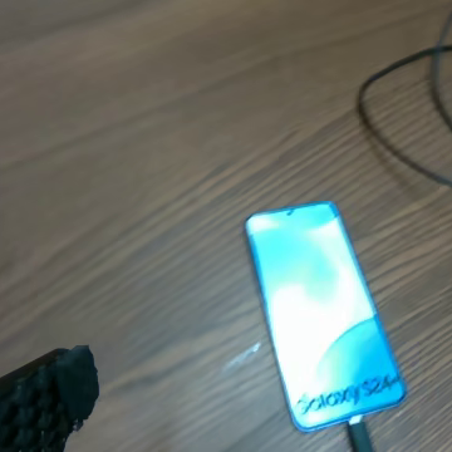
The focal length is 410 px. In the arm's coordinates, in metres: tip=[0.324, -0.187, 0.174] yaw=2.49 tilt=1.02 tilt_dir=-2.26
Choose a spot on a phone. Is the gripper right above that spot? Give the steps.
Phone: at (338, 368)
Going straight down, the gripper lands at: (254, 438)
Gap right in the image ≈ 0.053 m
Gap up in the image ≈ 0.042 m
Image right, in the arm's axes = (cos(yaw), sin(yaw)) = (cos(2.49), sin(2.49)) = (-0.795, 0.606)
Image up, in the arm's axes = (-sin(yaw), cos(yaw)) = (-0.606, -0.795)
Move = gap right * image right + gap up * image up = 0.053 * (-0.795, 0.606) + 0.042 * (-0.606, -0.795) = (-0.068, -0.001) m
New position = tip + move = (0.324, -0.187) + (-0.068, -0.001) = (0.256, -0.188) m
Distance to move = sqrt((-0.068)^2 + (-0.001)^2) = 0.068 m
Lined up (within 0.02 m)? 0.068 >= 0.02, so no
